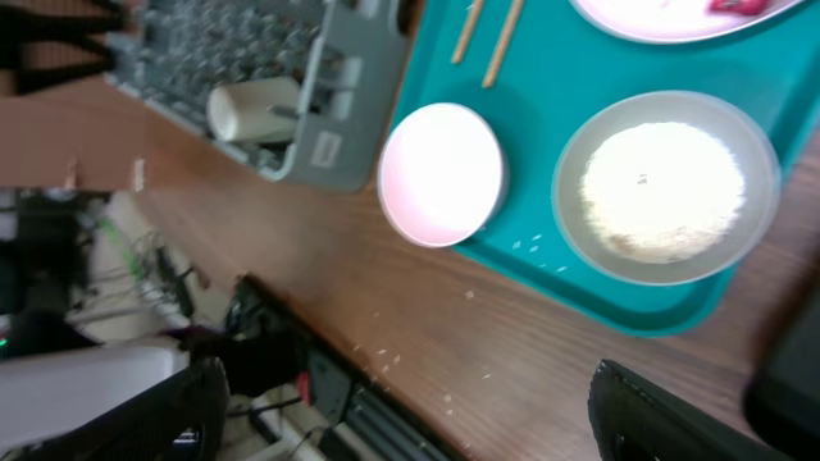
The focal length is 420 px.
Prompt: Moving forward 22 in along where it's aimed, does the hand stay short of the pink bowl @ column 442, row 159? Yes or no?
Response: no

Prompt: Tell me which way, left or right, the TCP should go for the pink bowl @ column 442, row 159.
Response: right

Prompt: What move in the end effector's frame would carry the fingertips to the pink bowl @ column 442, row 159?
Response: 1.2 in to the right, then 1.0 in down, then 11.3 in forward

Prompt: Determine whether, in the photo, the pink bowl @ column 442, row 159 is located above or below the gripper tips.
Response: above

